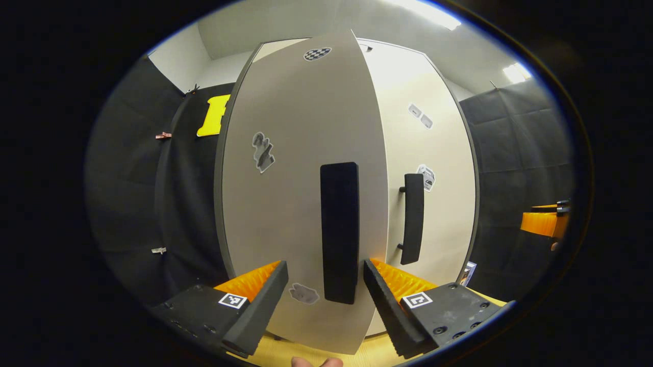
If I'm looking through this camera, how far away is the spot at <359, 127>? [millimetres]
It's about 142 millimetres away.
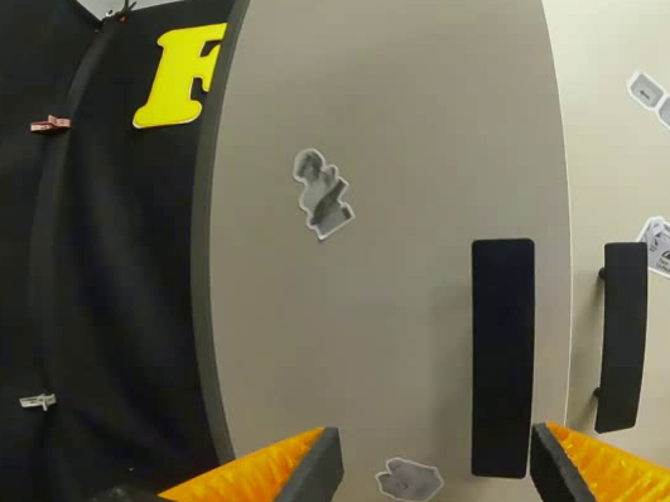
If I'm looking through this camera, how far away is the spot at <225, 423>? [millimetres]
It's about 289 millimetres away.
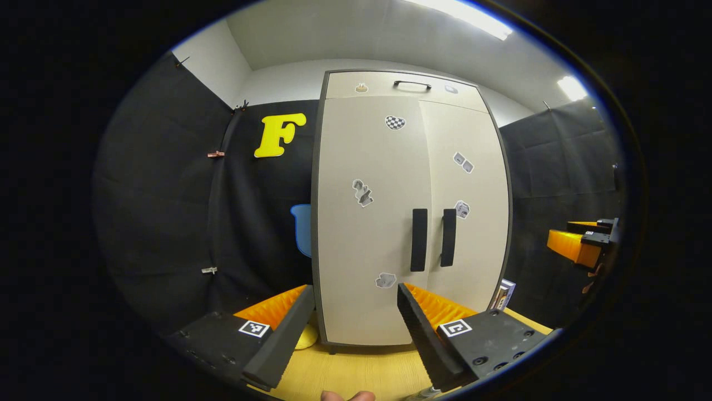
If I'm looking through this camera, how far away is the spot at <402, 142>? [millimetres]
It's about 375 millimetres away.
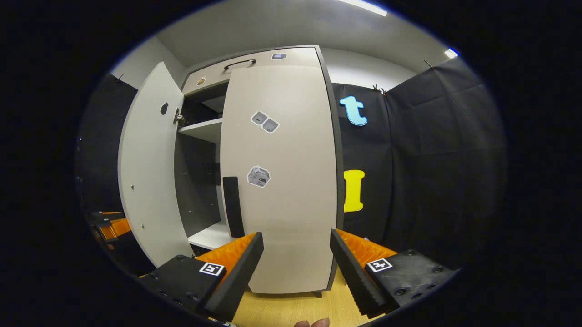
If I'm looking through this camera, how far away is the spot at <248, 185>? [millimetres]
It's about 295 millimetres away.
